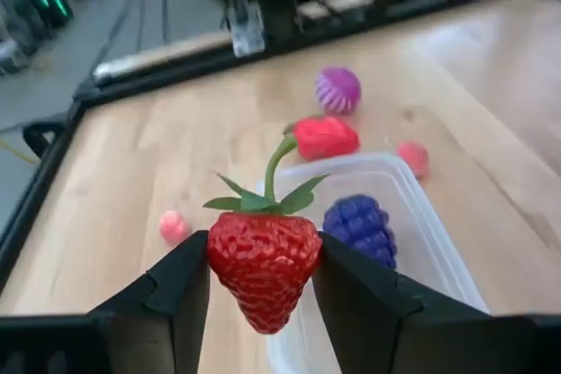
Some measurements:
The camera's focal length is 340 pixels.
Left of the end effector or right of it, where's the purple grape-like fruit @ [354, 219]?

right

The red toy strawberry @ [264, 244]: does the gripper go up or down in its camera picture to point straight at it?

up

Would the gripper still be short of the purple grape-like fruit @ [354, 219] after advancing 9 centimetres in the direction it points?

yep

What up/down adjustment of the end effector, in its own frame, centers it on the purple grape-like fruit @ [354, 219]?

down 4.9 centimetres

